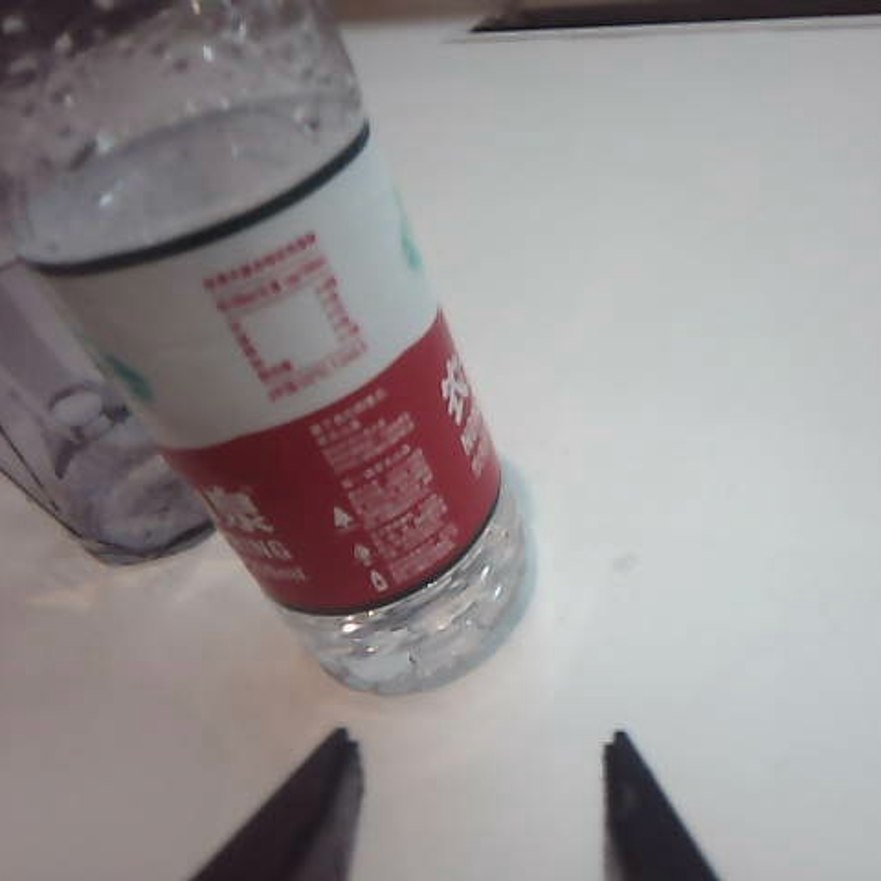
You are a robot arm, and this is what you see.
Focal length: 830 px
> Which way is the bottle @ x=200, y=200 from the gripper, left or right?
(A) right
(B) left
B
> Would the hand remain short of the bottle @ x=200, y=200 following a 2.7 centimetres forward move along its axis?
(A) No
(B) Yes
B
